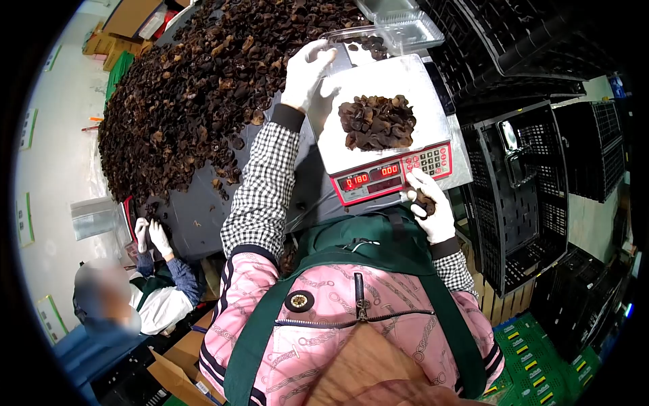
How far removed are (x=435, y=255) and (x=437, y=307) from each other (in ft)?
0.703

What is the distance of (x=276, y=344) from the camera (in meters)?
0.152

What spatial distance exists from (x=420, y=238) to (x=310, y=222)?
0.301m

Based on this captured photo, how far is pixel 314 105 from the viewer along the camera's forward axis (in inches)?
18.80

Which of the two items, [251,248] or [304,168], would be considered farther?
[304,168]

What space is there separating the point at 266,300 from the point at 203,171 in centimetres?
58.5

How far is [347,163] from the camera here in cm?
43.6

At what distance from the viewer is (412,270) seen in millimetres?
250

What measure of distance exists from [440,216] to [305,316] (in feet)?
1.044

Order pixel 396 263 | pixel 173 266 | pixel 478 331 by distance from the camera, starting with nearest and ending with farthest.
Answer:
pixel 478 331
pixel 396 263
pixel 173 266

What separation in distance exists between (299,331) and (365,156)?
13.88 inches

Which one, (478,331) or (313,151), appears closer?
(478,331)

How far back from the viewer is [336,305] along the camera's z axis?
0.663 ft

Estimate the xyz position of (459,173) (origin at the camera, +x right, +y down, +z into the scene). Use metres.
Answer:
(0.354, -0.071, 0.488)

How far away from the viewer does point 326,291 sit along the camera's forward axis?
215 mm

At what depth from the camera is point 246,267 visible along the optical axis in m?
0.253

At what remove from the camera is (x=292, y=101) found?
1.015ft

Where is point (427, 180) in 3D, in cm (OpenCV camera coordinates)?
(20.9, -4.1, 41.2)

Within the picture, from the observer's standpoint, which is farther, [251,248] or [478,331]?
[251,248]

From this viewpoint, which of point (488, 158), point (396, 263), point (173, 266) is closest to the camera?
point (396, 263)

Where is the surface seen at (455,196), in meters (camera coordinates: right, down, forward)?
(0.767, -0.015, 1.110)

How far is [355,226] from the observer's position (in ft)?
1.501

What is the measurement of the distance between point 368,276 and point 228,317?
0.177 meters
